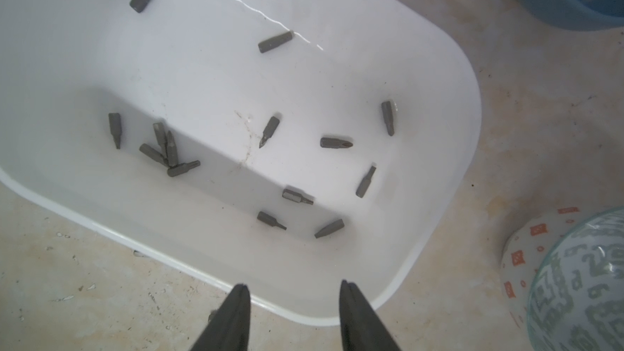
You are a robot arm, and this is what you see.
**Aligning with the storage box at (53, 56). Lateral correction? Vertical correction? Answer in a sentence.**
Move 155 mm left and 70 mm up.

**Along the gripper's pointing direction, how far is the fingertip plane from the storage box at (53, 56)? Answer in a sentence.**
The storage box at (53, 56) is 94 mm ahead.

